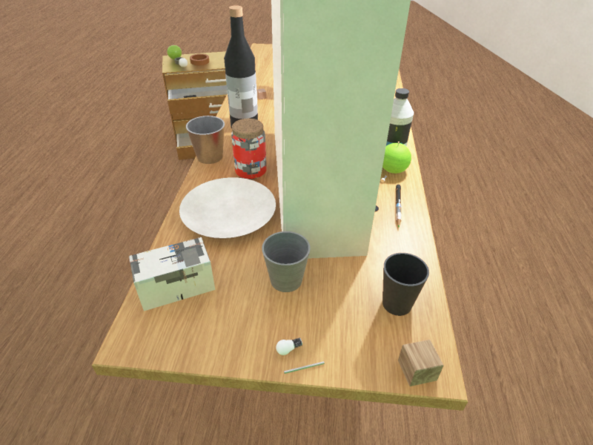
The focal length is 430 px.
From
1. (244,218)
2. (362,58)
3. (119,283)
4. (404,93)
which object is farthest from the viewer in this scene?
(119,283)

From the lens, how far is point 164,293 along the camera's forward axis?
70.9cm

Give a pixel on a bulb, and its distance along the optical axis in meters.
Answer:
(287, 345), 0.648 meters

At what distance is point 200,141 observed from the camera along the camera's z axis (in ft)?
3.26

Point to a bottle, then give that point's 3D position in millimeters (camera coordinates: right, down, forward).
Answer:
(240,71), at (-136, -367, 1053)

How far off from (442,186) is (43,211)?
6.238 feet

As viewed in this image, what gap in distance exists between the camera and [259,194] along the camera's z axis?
93.6 cm

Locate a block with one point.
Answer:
[420,363]

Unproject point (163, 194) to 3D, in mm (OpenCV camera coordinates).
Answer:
(-641, -134, 2083)

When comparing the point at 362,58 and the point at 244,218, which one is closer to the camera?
the point at 362,58

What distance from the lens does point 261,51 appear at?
5.293ft

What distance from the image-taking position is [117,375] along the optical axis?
25.85 inches

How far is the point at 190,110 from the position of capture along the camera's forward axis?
85.01 inches

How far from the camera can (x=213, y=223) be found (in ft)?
2.88

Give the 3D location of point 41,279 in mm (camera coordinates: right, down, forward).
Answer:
(-984, 222, 1671)

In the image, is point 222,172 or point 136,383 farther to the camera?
point 136,383

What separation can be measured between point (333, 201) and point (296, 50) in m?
0.26

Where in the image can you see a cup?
(286, 253)

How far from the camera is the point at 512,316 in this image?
156.6 cm

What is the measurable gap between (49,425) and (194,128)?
38.07 inches

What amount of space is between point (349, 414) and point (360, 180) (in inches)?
34.32
